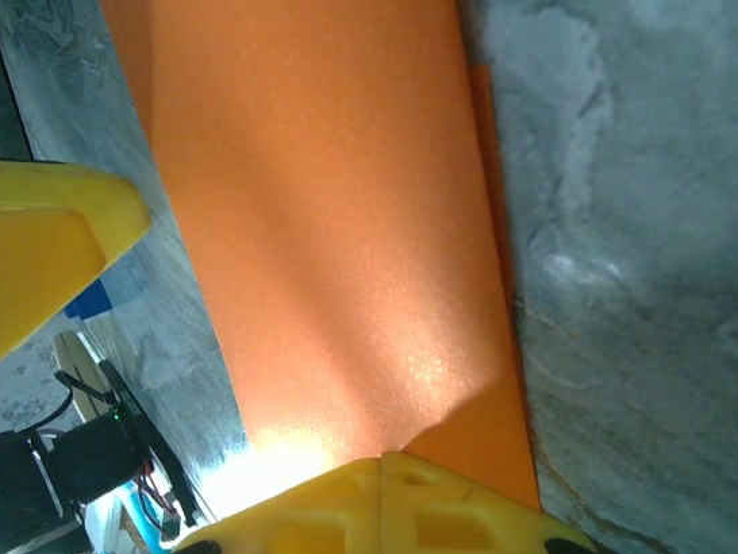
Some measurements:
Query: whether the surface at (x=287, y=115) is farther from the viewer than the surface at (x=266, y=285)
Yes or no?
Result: No
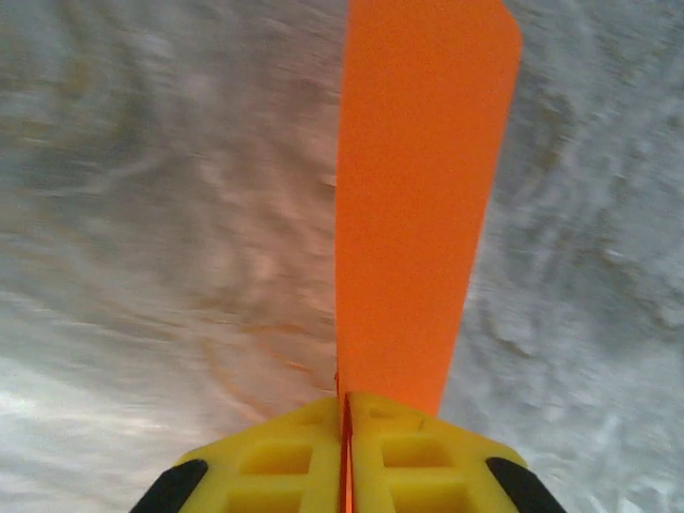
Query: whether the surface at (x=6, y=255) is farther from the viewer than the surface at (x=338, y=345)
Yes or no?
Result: No
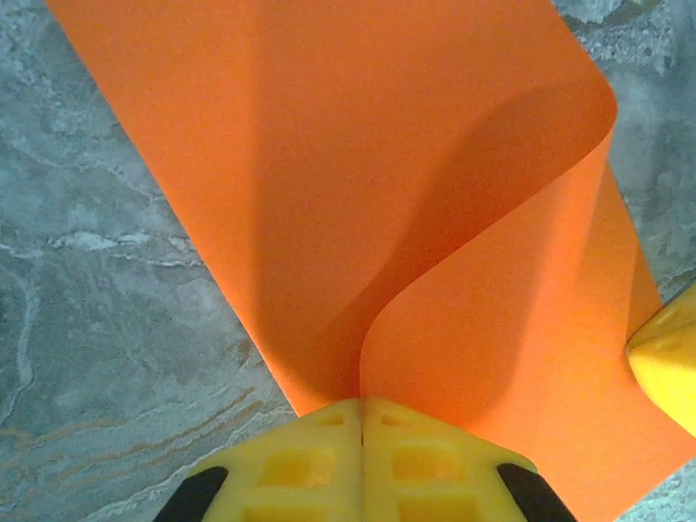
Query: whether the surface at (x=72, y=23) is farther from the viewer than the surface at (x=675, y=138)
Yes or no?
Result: No
